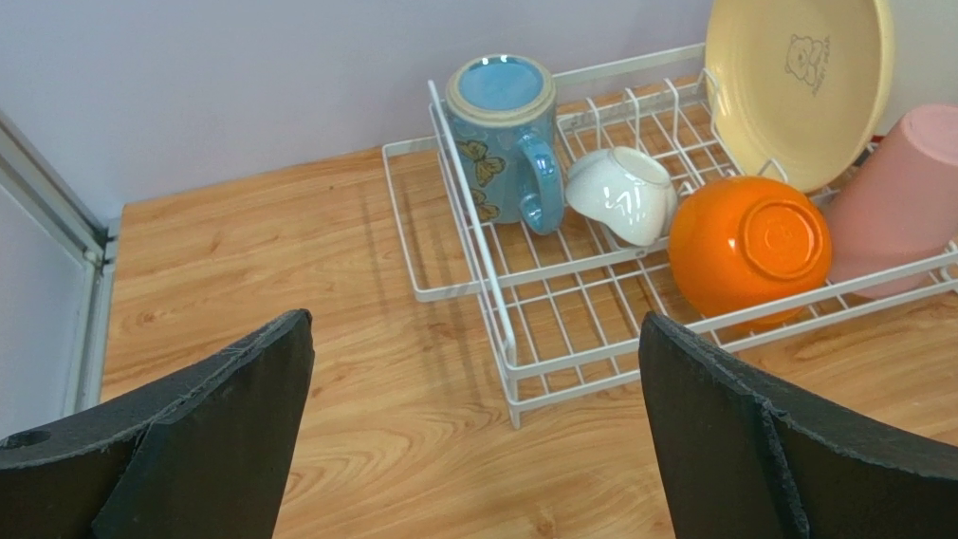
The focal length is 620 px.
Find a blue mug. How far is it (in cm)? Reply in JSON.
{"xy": [501, 97], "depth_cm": 45.8}
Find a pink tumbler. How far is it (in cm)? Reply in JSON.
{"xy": [906, 201], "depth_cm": 40.1}
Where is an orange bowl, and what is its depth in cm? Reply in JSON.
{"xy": [749, 244], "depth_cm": 41.2}
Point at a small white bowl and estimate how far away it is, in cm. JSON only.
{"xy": [618, 182], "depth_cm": 46.5}
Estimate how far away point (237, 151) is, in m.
0.624
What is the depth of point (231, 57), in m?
0.547
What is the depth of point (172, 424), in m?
0.082
